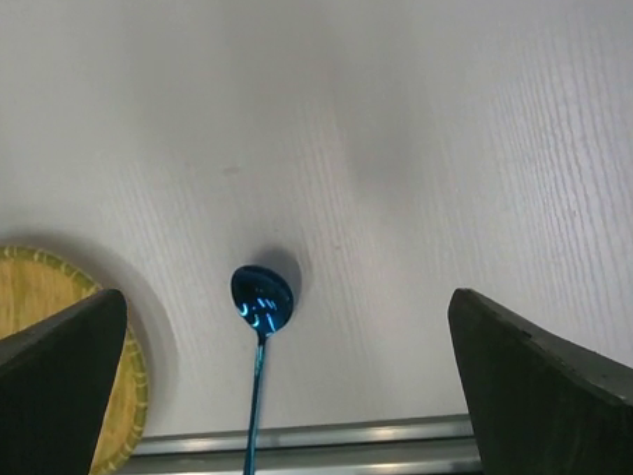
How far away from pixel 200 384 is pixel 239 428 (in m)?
0.040

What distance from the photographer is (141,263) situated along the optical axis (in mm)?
356

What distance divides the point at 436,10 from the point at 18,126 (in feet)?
0.885

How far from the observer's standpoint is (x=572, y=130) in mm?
282

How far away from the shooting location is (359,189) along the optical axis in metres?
0.313

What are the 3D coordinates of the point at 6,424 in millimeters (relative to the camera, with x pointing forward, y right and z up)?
(87, -50, -30)

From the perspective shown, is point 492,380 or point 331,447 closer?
point 492,380

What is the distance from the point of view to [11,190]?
1.186ft

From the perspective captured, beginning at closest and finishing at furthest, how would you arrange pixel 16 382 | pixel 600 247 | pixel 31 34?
pixel 16 382 < pixel 600 247 < pixel 31 34

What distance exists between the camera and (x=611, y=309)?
0.301 m

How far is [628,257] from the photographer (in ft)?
0.957

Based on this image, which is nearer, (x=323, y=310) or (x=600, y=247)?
(x=600, y=247)

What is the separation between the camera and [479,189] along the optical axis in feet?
0.981

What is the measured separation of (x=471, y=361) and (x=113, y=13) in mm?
292

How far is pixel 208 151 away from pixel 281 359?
5.46 inches

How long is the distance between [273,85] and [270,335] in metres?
0.153

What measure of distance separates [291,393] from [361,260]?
0.102 metres

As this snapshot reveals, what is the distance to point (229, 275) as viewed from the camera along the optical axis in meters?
0.344

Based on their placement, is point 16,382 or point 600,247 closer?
point 16,382

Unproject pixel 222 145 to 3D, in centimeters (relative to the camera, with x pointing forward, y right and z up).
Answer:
(32.3, -5.6, 5.5)

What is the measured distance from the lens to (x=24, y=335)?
0.104m

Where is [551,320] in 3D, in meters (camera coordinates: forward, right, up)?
(0.309, 0.130, -0.046)

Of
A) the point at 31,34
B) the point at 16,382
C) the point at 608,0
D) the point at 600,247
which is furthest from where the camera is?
the point at 31,34
